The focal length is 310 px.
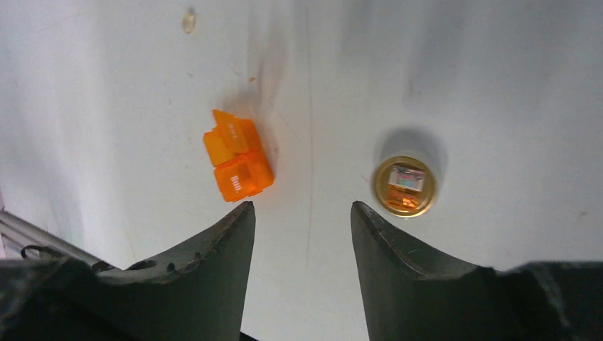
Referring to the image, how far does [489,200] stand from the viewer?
0.552 ft

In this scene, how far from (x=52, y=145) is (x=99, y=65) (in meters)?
0.186

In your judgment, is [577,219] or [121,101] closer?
[577,219]

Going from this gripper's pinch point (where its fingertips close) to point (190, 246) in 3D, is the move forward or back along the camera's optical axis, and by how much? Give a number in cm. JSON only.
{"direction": "back", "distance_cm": 6.0}

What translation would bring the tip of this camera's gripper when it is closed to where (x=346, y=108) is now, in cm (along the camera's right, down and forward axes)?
(2.8, -5.9, 5.0)

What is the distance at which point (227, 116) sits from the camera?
0.663 feet

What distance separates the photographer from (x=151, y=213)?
1.108 feet

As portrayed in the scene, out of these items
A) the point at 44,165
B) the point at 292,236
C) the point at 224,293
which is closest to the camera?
the point at 224,293

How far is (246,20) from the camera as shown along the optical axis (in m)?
0.225

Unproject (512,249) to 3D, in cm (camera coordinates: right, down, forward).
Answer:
(11.5, 4.3, 16.7)

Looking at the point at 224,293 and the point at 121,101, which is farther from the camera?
the point at 121,101

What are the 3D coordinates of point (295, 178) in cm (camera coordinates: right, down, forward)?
(-0.6, 0.5, 23.1)

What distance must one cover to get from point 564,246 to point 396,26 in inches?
5.81

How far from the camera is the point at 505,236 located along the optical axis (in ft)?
0.550

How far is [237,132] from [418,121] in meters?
0.116

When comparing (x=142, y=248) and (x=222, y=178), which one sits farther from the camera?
(x=142, y=248)

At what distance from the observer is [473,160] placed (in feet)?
0.552

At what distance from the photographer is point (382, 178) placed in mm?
181

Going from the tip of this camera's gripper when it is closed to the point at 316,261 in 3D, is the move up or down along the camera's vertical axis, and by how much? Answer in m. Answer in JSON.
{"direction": "down", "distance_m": 0.053}

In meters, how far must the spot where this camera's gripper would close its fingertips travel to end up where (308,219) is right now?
0.085

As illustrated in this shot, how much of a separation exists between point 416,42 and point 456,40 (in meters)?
0.021

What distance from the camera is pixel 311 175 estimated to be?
0.732 ft

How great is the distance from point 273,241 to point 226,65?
14.8cm

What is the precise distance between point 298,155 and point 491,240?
0.133 metres

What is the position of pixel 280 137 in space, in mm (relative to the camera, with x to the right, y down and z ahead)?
(-18, -26, 231)

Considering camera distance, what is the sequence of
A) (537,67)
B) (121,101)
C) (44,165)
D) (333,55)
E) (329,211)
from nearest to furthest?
(537,67), (333,55), (329,211), (121,101), (44,165)

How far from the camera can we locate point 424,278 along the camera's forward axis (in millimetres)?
57
